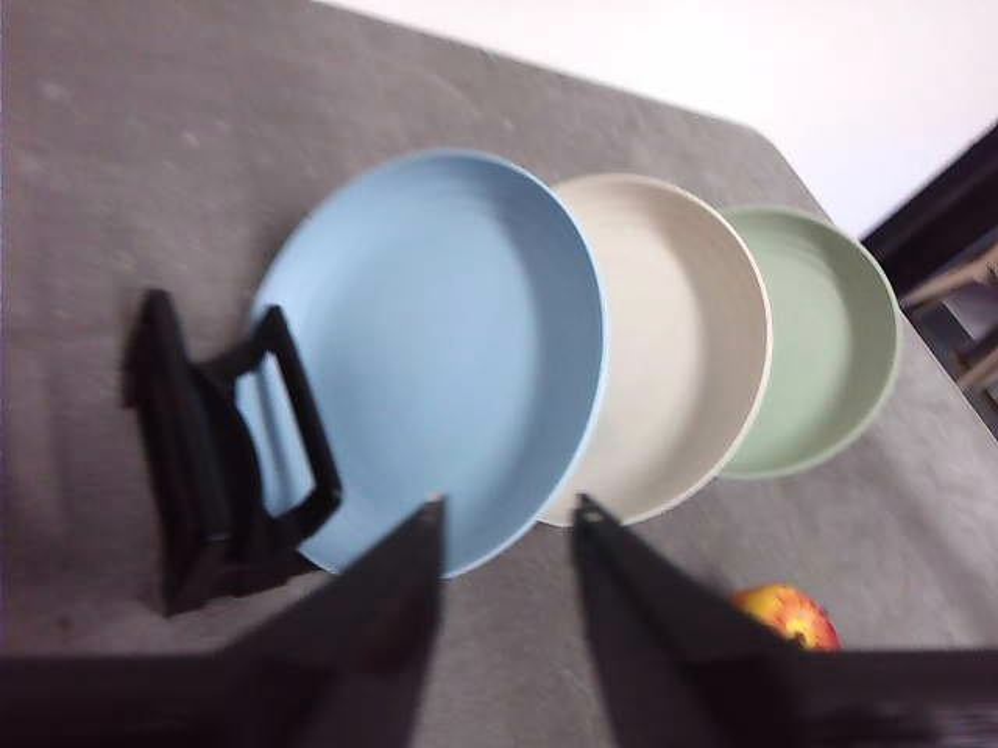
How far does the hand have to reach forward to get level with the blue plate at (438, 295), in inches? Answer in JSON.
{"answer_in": 8.9}
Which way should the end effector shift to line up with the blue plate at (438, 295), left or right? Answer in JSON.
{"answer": "left"}
